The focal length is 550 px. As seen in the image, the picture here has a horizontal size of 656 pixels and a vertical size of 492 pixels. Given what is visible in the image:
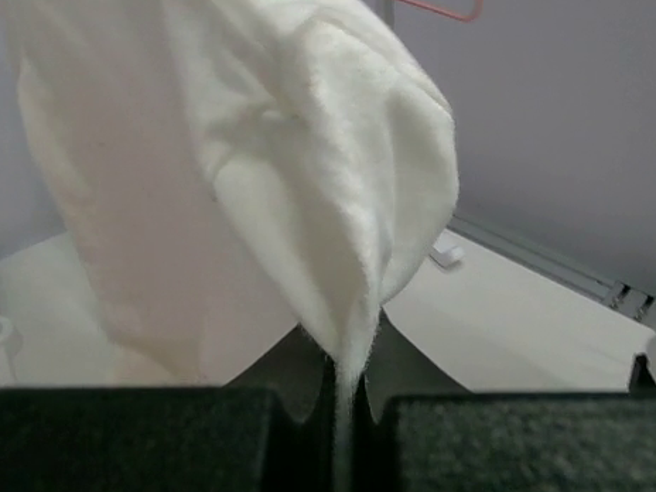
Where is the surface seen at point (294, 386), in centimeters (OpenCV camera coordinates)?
(-0.5, 2.0, 8.1)

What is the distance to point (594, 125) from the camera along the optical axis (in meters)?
0.667

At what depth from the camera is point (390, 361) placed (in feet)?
0.300

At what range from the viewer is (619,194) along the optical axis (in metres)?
0.681

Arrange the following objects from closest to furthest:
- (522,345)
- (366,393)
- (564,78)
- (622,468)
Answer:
1. (622,468)
2. (366,393)
3. (522,345)
4. (564,78)

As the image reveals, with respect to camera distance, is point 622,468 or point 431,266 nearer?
point 622,468

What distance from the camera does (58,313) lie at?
662mm

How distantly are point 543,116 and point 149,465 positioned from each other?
761mm

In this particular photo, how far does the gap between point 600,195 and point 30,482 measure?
77.1 cm

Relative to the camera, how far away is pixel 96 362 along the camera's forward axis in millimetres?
597

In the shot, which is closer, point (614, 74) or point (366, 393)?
point (366, 393)

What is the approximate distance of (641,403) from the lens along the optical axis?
3.3 cm

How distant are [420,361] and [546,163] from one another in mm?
716

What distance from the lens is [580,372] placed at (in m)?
0.569

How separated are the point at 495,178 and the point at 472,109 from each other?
0.354ft

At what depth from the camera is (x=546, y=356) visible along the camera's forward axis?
0.588m

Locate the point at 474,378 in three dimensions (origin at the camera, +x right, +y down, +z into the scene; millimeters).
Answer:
(151, 136, 568)
